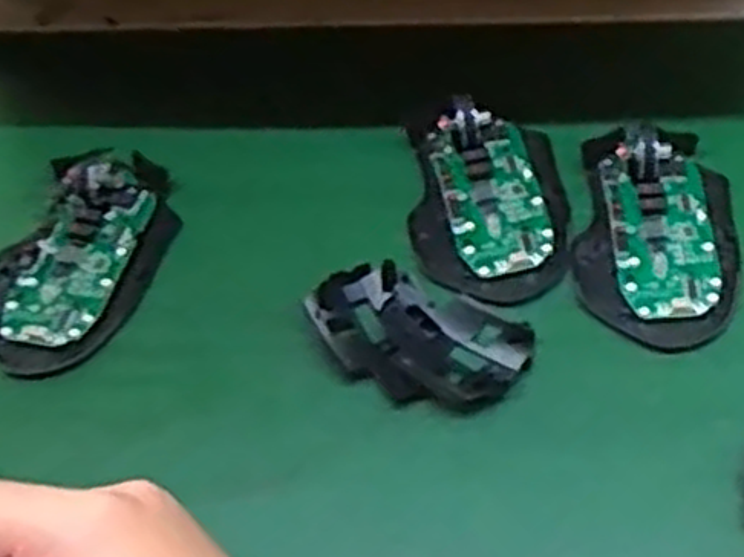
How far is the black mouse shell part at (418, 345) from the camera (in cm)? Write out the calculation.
Opposite edges: (308, 294), (511, 387)
Actual span ≈ 9.8 cm
Span in the image = sqrt((511 - 308)^2 + (387 - 294)^2) = 223 px
Focal length ≈ 1060 px
Depth = focal length * actual span / span in the image = 1060 * 9.8 / 223 = 46.6 cm
